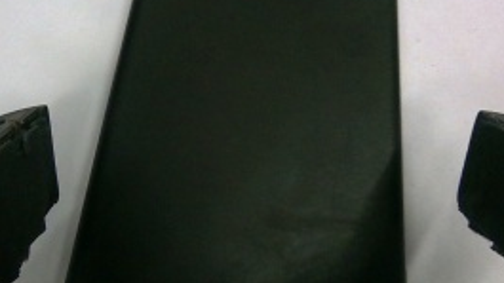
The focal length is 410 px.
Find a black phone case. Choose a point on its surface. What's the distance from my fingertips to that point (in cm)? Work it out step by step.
Where the fingertips would meet: pixel (256, 132), depth ≈ 11.2 cm
Black phone case: pixel (240, 242), depth ≈ 9.3 cm
Ahead = object depth - fingertip depth = 9.3 - 11.2 = -1.9 cm
Right of the fingertips ≈ -0.5 cm
Down from the fingertips ≈ 2.4 cm
Distance = √(ahead² + right² + down²) = √((-1.9)² + (-0.5)² + 2.4²) = 3.1 cm
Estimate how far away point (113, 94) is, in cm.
10.5
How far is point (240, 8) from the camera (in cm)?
11.3
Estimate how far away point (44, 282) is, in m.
0.098
